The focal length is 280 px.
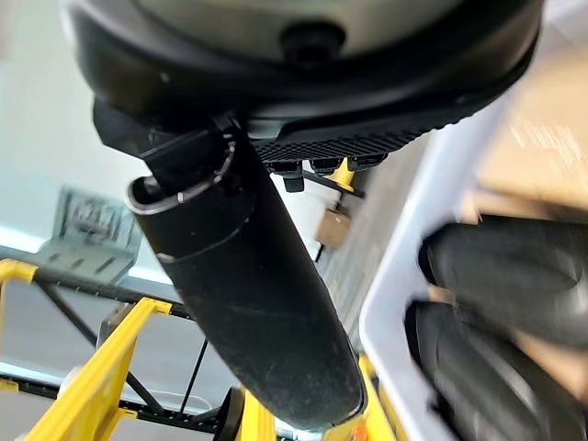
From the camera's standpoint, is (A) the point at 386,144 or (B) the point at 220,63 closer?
(B) the point at 220,63

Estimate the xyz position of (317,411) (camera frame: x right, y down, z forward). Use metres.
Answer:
(0.007, 0.052, 0.079)

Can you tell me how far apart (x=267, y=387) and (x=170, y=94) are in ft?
0.24

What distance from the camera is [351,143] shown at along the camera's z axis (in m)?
0.07

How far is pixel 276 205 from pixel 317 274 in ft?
0.08

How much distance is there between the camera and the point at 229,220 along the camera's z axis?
5.4 centimetres

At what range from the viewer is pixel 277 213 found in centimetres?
6.1

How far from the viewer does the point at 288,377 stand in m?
0.07

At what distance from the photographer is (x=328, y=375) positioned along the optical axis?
76 mm

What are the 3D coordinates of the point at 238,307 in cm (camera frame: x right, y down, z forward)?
(-1.2, 1.8, 6.2)

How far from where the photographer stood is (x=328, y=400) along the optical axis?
3.08 inches

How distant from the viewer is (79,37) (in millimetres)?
43

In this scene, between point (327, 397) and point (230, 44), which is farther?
point (327, 397)

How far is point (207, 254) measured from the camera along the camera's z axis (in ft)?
0.18

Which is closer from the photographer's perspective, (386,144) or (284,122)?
(284,122)

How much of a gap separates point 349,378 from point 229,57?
0.08 metres

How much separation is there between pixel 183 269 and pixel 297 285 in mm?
25

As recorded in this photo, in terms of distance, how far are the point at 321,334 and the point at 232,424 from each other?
0.81 metres

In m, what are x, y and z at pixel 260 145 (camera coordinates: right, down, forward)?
(-0.008, -0.021, 0.069)

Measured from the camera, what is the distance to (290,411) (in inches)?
3.06
